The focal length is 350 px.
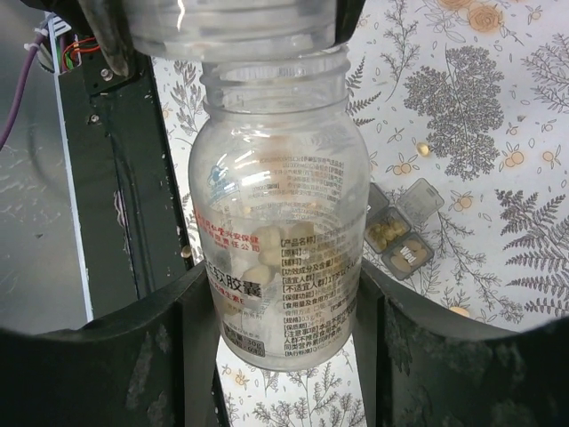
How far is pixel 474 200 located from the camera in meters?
0.312

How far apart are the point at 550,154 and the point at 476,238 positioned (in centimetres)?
9.8

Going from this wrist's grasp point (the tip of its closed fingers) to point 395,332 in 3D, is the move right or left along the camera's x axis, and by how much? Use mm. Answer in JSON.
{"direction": "right", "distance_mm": 27}

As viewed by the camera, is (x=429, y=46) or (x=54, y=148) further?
(x=54, y=148)

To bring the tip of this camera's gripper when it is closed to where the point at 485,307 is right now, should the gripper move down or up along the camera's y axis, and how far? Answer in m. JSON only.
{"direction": "down", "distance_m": 0.058}

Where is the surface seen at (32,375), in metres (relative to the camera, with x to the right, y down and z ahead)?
(-0.031, 0.020, 0.042)

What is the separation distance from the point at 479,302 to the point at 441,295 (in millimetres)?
31

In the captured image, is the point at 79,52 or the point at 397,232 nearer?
the point at 397,232

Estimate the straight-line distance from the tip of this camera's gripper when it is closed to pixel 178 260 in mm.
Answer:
247

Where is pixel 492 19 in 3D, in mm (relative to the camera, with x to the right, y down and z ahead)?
(197, -191, 332)

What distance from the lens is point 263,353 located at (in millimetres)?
105

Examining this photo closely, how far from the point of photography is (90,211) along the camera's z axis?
39.9cm

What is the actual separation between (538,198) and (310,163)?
306 millimetres

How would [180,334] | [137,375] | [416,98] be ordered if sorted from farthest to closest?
1. [416,98]
2. [180,334]
3. [137,375]

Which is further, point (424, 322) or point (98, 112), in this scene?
point (98, 112)

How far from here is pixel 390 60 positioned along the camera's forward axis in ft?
1.145

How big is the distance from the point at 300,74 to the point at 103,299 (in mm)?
387

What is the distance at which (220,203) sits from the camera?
0.278 ft

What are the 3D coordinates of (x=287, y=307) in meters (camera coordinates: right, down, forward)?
(0.000, 0.025, 0.095)

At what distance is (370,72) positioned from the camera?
352mm

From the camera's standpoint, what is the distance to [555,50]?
12.43 inches

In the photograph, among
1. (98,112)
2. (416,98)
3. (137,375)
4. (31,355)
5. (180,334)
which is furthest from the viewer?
(98,112)

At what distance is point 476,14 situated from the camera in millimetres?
336

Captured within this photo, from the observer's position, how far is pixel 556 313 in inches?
11.22

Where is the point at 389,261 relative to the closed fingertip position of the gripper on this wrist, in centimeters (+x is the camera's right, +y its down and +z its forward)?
(9.0, 1.8, 15.2)

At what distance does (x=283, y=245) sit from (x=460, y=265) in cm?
27.2

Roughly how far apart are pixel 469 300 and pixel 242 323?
266 millimetres
